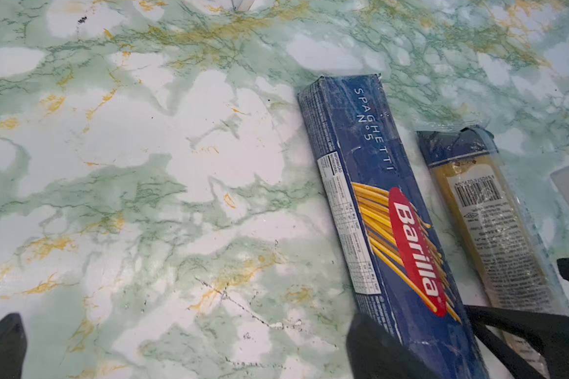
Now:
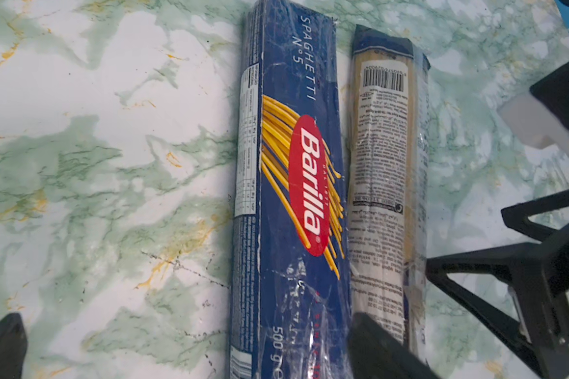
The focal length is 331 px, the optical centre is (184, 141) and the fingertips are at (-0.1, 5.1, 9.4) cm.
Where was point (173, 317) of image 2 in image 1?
[216, 342]
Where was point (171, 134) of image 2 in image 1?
[229, 178]
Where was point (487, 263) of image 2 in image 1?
[522, 329]
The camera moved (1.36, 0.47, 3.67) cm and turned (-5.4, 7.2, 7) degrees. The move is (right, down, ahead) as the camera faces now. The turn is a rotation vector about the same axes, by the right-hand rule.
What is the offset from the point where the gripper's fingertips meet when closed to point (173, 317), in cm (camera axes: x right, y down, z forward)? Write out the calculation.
In image 1: (216, 342)
Lens distortion: small, but non-square pixels can throw off triangulation
Depth by eye ≈ 19.3 cm
Right of the camera ≈ -0.6 cm
Down from the camera ≈ 9.7 cm
Offset = (right, down, depth) − fingertips = (-0.6, 9.7, 19.3) − (-0.1, 5.1, 9.4) = (-0.5, 4.6, 9.9) cm
Between the fingers? no
